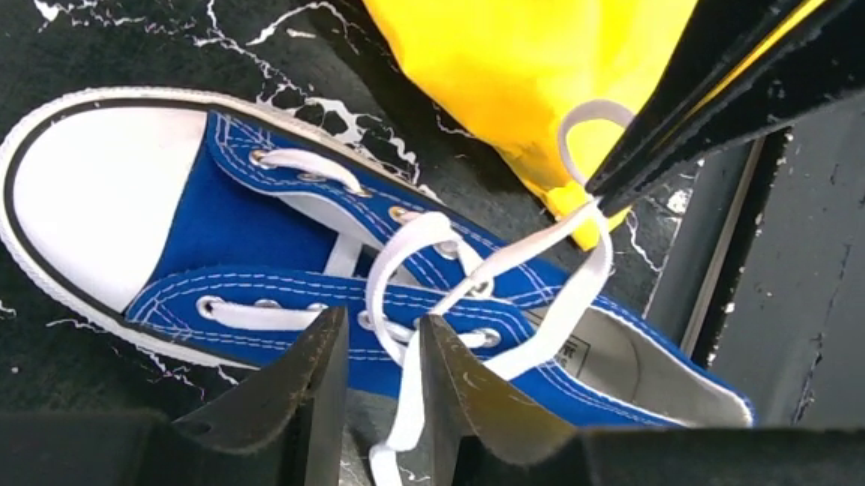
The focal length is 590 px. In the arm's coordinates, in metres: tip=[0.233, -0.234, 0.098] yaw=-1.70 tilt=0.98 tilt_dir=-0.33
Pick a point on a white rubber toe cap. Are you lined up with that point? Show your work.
White rubber toe cap: pixel (101, 179)
Where the gripper would land if it went straight down: (368, 324)
Error right in the image ≈ -0.076 m
Error up in the image ≈ 0.042 m
Image right, in the arm's axes = (cos(yaw), sin(yaw)) = (cos(-1.70), sin(-1.70)) = (-0.129, -0.992)
Image up, in the arm's axes = (-sin(yaw), cos(yaw)) = (0.992, -0.129)
Move = error right × image right + error up × image up = -0.076 × (-0.129, -0.992) + 0.042 × (0.992, -0.129) = (0.051, 0.070) m
New position = tip + move = (0.233, -0.234) + (0.051, 0.070) = (0.284, -0.164) m
Distance to move = √(0.051² + 0.070²) = 0.087 m
Lined up (within 0.02 m)? 0.087 ≥ 0.02, so no
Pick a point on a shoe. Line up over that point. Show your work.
Shoe: pixel (198, 222)
Where the gripper would land if it went straight down: (368, 324)
Error right in the image ≈ -0.047 m
Error up in the image ≈ 0.029 m
Image right, in the arm's axes = (cos(yaw), sin(yaw)) = (cos(-1.70), sin(-1.70)) = (-0.129, -0.992)
Image up, in the arm's axes = (-sin(yaw), cos(yaw)) = (0.992, -0.129)
Move = error right × image right + error up × image up = -0.047 × (-0.129, -0.992) + 0.029 × (0.992, -0.129) = (0.035, 0.043) m
New position = tip + move = (0.233, -0.234) + (0.035, 0.043) = (0.268, -0.191) m
Distance to move = √(0.035² + 0.043²) = 0.055 m
Lined up before the move (within 0.02 m)? 0.055 ≥ 0.02, so no
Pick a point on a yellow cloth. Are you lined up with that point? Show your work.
Yellow cloth: pixel (523, 2)
Where the gripper would land if it went straight down: (368, 324)
Error right in the image ≈ 0.073 m
Error up in the image ≈ 0.127 m
Image right, in the arm's axes = (cos(yaw), sin(yaw)) = (cos(-1.70), sin(-1.70)) = (-0.129, -0.992)
Image up, in the arm's axes = (-sin(yaw), cos(yaw)) = (0.992, -0.129)
Move = error right × image right + error up × image up = 0.073 × (-0.129, -0.992) + 0.127 × (0.992, -0.129) = (0.117, -0.089) m
New position = tip + move = (0.233, -0.234) + (0.117, -0.089) = (0.350, -0.323) m
Distance to move = √(0.117² + (-0.089)²) = 0.147 m
Lined up (within 0.02 m)? 0.147 ≥ 0.02, so no
